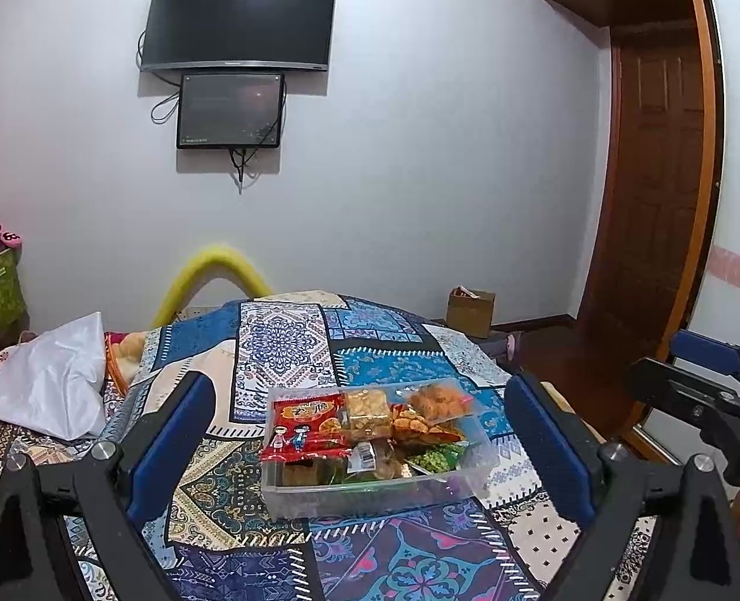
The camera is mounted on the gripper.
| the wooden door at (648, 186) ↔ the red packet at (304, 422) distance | 207.6 cm |
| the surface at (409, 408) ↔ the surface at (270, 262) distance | 118.2 cm |
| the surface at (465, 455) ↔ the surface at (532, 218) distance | 171.4 cm |
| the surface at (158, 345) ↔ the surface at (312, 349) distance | 36.1 cm |
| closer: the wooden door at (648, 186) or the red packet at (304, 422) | the red packet |
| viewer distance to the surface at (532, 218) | 180.8 cm |
